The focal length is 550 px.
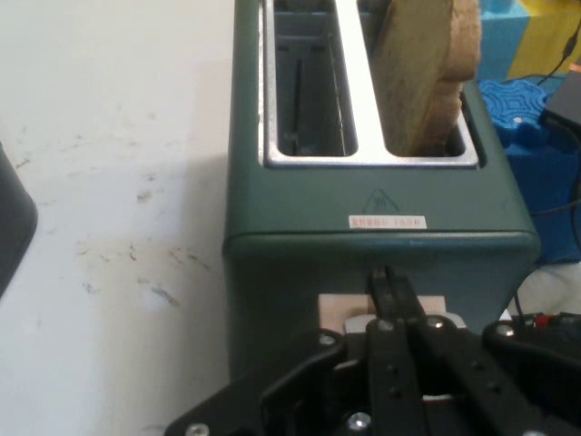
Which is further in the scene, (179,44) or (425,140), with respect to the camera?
(179,44)

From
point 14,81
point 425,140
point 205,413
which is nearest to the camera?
point 205,413

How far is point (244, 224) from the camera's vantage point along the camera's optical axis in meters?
0.210

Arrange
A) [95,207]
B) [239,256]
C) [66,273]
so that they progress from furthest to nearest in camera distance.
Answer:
1. [95,207]
2. [66,273]
3. [239,256]

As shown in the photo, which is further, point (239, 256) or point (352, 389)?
point (239, 256)

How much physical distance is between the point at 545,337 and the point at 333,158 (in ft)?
0.394

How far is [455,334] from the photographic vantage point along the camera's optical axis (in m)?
0.133

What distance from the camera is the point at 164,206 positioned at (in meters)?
0.422

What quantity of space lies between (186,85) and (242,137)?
0.301 meters

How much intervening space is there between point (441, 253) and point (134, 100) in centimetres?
37.1

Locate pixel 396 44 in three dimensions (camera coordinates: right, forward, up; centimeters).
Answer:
(5.6, 29.7, 9.3)

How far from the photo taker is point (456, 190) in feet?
0.737

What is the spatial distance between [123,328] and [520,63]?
1086 millimetres

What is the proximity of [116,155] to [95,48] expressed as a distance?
15.8cm

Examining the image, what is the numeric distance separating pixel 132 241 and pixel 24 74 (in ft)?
0.775

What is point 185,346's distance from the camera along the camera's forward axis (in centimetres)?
34.8

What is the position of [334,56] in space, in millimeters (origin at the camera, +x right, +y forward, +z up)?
(23, 298, 87)

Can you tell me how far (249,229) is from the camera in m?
0.208

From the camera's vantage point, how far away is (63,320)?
35.7 cm

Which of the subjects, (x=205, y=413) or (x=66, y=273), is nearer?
(x=205, y=413)

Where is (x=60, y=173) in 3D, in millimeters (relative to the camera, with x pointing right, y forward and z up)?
(-183, 440, 35)

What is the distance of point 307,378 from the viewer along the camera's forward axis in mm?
127

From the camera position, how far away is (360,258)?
0.692 ft
